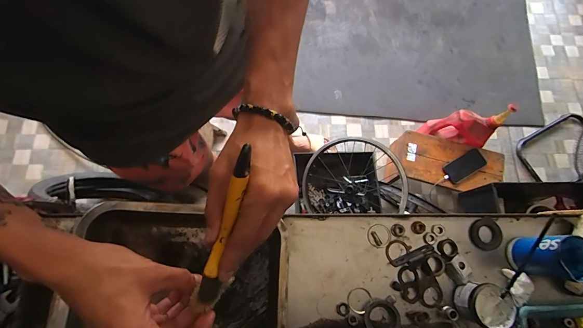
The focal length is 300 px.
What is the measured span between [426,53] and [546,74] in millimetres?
661

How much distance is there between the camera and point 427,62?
158.8 centimetres

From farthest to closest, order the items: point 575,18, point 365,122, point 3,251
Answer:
1. point 575,18
2. point 365,122
3. point 3,251

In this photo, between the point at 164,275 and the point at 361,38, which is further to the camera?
the point at 361,38

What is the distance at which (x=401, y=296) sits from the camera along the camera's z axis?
1.382 ft

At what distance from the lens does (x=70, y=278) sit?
0.827ft

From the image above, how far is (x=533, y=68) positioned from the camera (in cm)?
164.0

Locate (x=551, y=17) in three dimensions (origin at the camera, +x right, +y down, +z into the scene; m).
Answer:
(1.503, -0.848, 1.736)

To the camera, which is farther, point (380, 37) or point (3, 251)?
point (380, 37)

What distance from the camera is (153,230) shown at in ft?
1.348

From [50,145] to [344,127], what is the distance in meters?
1.348

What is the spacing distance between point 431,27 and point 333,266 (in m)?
1.665

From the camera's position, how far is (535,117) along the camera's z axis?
4.953 ft

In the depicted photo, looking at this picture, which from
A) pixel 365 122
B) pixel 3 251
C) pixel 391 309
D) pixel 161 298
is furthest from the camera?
pixel 365 122

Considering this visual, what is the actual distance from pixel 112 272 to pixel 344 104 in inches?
52.33

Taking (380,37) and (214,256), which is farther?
(380,37)

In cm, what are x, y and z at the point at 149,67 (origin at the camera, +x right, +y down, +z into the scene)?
(-15.2, -10.4, 32.3)

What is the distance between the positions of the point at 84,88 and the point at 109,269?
17.9 centimetres

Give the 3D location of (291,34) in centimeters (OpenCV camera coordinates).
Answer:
(0.0, -13.4, 31.2)

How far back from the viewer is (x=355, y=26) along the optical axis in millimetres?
1590

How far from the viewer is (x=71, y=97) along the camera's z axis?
300mm

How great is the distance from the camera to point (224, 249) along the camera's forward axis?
0.931ft

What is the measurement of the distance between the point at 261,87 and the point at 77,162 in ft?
4.638
